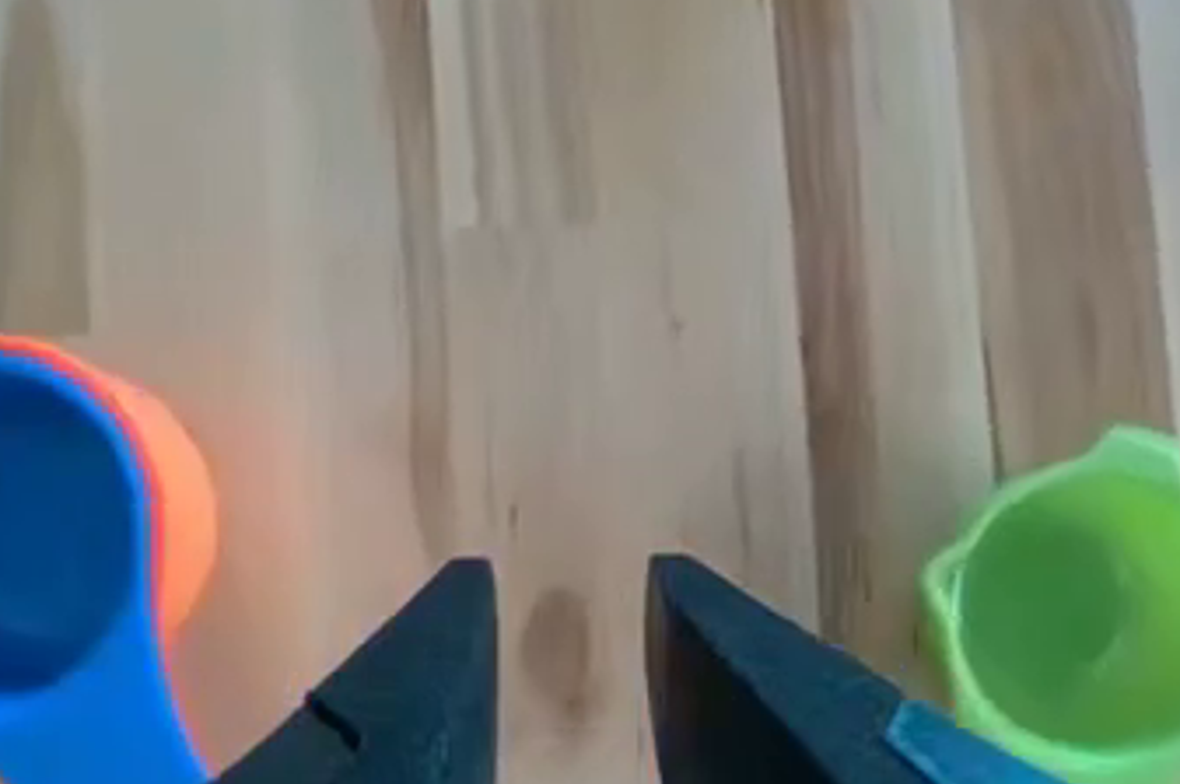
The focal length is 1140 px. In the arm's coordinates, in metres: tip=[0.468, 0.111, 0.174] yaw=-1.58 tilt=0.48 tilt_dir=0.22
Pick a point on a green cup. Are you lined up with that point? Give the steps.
Green cup: at (1094, 586)
Going straight down, the gripper lands at: (595, 556)
Offset right in the image ~ 0.117 m
Offset up in the image ~ -0.007 m
Image right, in the arm's axes = (cos(yaw), sin(yaw)) = (cos(-1.58), sin(-1.58)) = (-0.009, -1.000)
Image up, in the arm's axes = (-sin(yaw), cos(yaw)) = (1.000, -0.009)
Move = offset right * image right + offset up * image up = 0.117 * (-0.009, -1.000) + (-0.007) * (1.000, -0.009) = (-0.008, -0.117) m
New position = tip + move = (0.468, 0.111) + (-0.008, -0.117) = (0.460, -0.006) m
Length of the move = sqrt((-0.008)**2 + (-0.117)**2) = 0.117 m
Lined up (within 0.02 m)? 0.117 >= 0.02, so no
